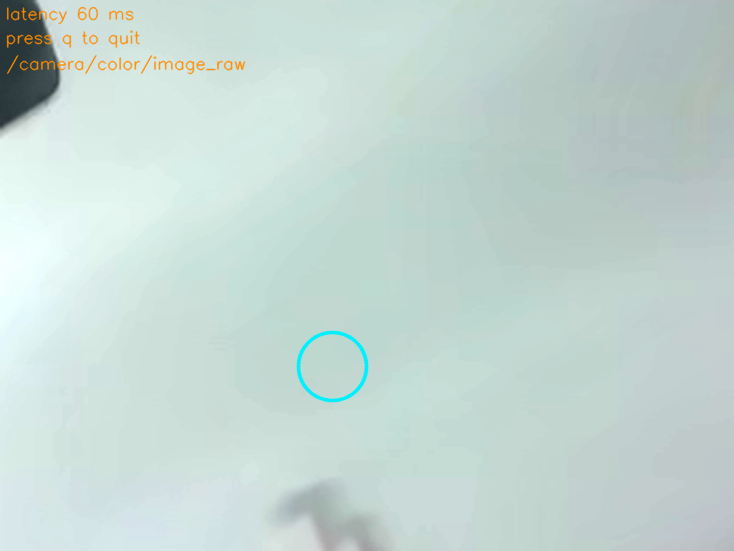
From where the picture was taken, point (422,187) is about 28cm away.
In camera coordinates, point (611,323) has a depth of 27cm.
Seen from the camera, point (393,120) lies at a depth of 29cm.
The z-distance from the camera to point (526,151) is 28cm.
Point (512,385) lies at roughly 27cm from the camera.
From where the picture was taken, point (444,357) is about 27cm away.
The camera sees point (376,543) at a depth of 26cm.
